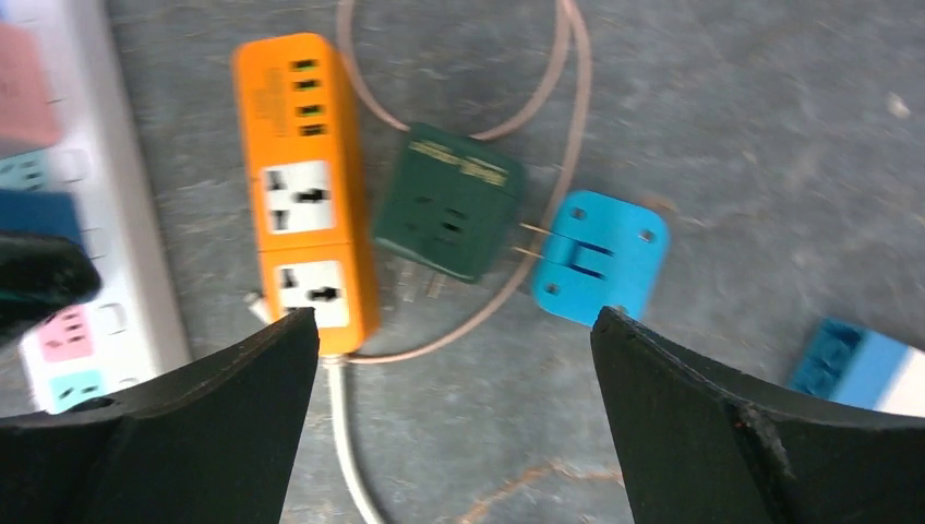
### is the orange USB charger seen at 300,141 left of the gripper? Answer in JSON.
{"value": true}

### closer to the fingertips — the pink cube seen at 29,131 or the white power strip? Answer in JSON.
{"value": "white power strip"}

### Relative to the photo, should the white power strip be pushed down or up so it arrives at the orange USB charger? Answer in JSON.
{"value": "up"}

